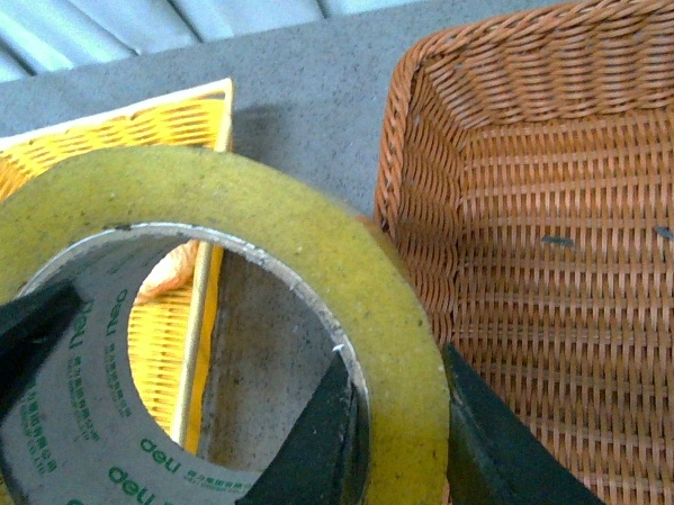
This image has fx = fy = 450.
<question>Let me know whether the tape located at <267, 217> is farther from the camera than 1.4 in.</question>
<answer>yep</answer>
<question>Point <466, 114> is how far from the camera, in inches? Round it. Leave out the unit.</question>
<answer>11</answer>
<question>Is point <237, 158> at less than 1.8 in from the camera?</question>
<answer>nope</answer>
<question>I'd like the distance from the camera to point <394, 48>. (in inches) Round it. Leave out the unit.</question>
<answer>14</answer>
